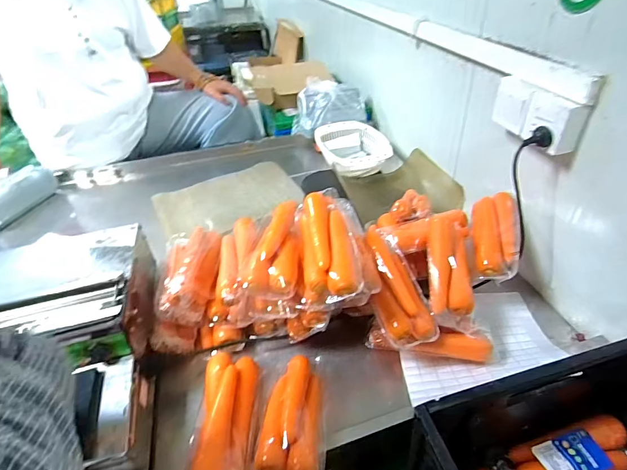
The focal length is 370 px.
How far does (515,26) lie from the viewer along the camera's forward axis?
25.81 inches

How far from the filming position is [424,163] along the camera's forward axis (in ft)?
3.428

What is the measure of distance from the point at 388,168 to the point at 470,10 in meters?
0.595

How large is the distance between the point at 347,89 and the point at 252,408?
1.086m

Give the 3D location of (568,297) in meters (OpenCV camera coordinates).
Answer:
(0.509, 0.124, 0.705)

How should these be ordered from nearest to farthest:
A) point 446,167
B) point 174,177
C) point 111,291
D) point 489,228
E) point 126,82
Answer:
point 111,291
point 489,228
point 446,167
point 126,82
point 174,177

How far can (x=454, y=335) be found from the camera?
634 millimetres

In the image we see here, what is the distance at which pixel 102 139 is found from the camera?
1.195 metres

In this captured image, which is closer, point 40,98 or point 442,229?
point 442,229

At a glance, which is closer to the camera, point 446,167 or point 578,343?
point 578,343

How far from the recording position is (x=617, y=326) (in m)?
0.632

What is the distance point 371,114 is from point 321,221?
89.1cm

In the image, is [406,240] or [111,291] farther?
[406,240]

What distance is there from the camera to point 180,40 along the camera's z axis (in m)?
2.127

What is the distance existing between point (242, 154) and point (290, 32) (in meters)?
1.304

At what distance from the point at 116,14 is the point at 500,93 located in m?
1.098

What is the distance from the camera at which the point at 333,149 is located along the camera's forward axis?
121.5cm

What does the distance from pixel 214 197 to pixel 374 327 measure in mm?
679

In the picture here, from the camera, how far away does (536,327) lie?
0.690 metres

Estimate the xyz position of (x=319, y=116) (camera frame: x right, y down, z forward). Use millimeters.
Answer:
(23, -416, 1277)

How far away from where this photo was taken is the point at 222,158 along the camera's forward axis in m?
1.324

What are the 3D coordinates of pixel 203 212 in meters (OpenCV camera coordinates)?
(-0.317, -0.067, 1.095)

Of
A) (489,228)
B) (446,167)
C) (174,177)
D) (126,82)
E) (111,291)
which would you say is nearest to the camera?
(111,291)
